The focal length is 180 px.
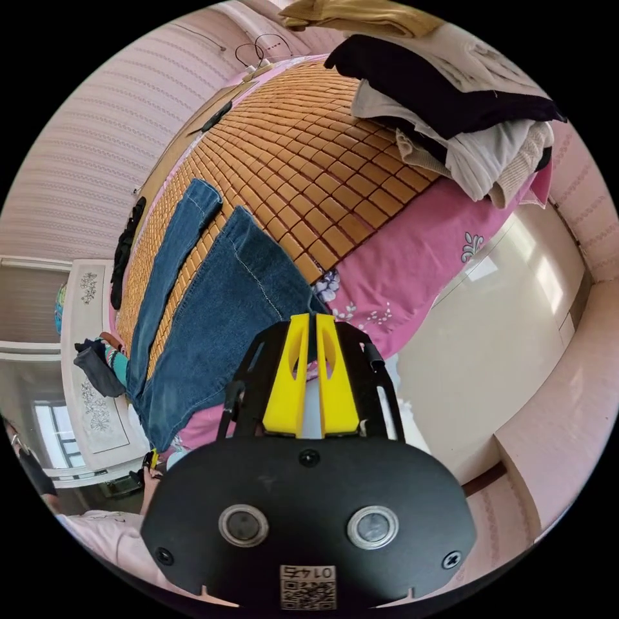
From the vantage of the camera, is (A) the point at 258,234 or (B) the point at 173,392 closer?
(A) the point at 258,234

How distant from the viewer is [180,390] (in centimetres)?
32.9

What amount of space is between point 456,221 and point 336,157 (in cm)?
17.5

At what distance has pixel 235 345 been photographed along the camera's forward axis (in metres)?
0.247

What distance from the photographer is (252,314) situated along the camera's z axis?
23.2 cm

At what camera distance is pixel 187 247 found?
0.322 metres

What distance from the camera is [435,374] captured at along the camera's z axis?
54.2cm

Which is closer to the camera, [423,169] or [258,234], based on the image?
[423,169]

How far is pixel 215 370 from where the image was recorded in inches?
10.53

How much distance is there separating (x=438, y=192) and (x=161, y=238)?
69.4cm

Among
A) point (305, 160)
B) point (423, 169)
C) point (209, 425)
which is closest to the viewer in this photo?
point (423, 169)

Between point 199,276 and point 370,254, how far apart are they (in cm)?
27.8

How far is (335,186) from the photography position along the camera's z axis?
0.192 m

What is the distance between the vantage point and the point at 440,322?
54.6cm

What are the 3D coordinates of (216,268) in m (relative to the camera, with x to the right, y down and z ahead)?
(-0.152, -0.078, 0.264)

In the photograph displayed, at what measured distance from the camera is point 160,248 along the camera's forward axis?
41.5 centimetres

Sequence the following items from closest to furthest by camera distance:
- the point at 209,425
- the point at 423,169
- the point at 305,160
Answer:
the point at 423,169
the point at 305,160
the point at 209,425

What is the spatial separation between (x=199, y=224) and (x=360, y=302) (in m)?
0.342

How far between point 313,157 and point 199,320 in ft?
1.054

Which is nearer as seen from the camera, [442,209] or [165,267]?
[442,209]

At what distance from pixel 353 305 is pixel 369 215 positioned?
10.2 centimetres

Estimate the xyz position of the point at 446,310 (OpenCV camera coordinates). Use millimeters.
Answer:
(477, -24, 538)

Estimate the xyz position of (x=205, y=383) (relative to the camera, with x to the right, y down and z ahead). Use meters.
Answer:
(-0.190, 0.119, 0.281)
